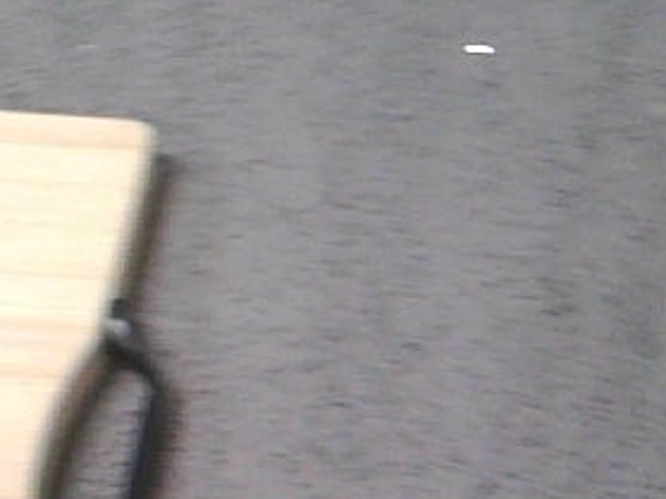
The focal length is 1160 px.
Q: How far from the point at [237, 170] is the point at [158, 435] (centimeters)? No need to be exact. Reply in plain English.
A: Somewhere around 12 cm.
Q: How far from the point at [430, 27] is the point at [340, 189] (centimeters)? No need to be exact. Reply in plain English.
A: Somewhere around 10 cm.
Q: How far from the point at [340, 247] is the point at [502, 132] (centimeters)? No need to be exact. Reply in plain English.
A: Somewhere around 8 cm.
